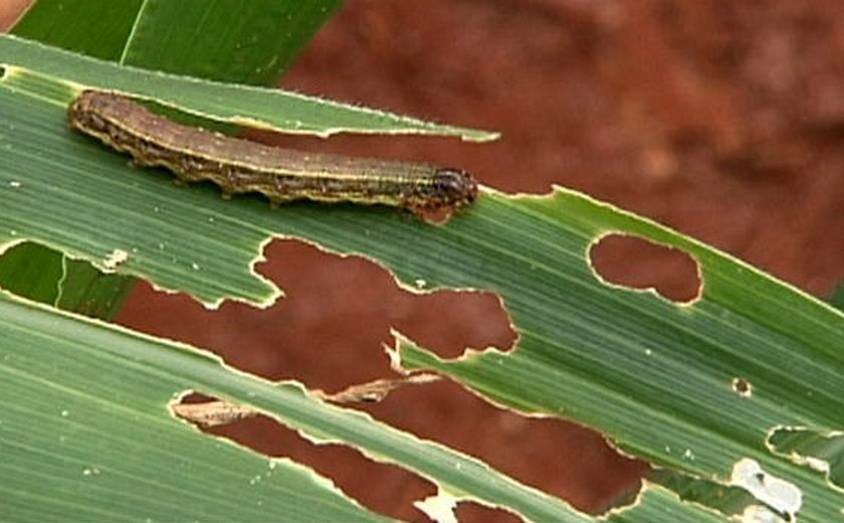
width of the caterpillar at [267, 163]	0.4cm
distance from camera to the caterpillar at [267, 163]	20.0cm
longest side of the caterpillar at [267, 163]	3.2cm
